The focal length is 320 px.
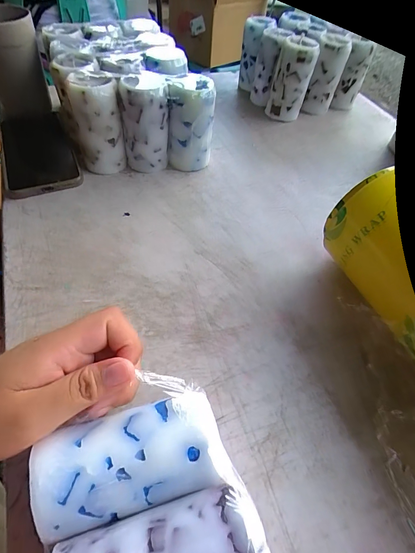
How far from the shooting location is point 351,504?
0.193 meters

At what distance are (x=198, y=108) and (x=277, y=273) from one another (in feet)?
0.647

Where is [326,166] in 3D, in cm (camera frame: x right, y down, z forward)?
(16.2, -15.0, 42.9)

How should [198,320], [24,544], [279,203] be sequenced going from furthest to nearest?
[279,203], [198,320], [24,544]

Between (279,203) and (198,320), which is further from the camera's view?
(279,203)

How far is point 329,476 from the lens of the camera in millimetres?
201

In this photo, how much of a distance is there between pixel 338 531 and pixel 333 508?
0.42 inches

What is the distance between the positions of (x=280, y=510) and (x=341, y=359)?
0.376 feet

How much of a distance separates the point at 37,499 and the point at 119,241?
0.214m

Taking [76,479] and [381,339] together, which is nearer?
[76,479]

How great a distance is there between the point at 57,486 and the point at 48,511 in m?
0.011

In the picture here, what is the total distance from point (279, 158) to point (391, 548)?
0.411 m

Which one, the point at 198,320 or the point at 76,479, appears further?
the point at 198,320

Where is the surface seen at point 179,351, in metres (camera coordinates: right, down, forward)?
(-0.022, 0.058, 0.246)

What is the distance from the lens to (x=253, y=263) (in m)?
0.305

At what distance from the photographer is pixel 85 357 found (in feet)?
0.573

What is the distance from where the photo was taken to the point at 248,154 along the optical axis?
1.420ft

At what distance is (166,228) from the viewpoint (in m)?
0.325

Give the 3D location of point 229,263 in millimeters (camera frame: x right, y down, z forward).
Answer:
(21, -12, 302)

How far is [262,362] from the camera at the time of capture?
24.4 cm

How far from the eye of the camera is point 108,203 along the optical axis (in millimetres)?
342

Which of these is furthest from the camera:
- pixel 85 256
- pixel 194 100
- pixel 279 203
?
pixel 279 203

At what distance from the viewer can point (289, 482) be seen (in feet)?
0.649
